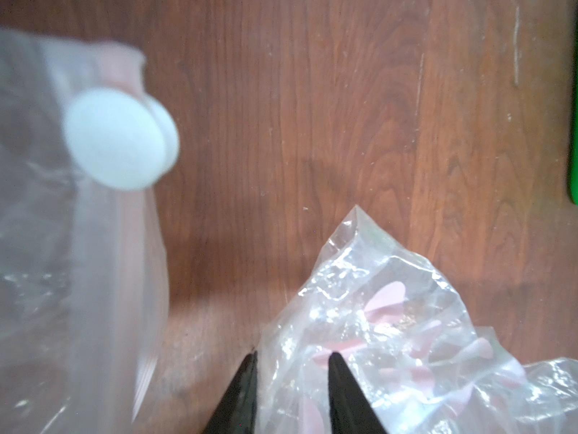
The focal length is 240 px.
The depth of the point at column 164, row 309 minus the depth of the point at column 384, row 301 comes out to -4.3 centimetres.
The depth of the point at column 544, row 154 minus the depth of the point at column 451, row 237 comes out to 3.3 centimetres.
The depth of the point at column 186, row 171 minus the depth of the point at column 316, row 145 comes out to -2.2 centimetres.
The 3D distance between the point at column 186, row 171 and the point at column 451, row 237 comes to 18.7 centimetres.
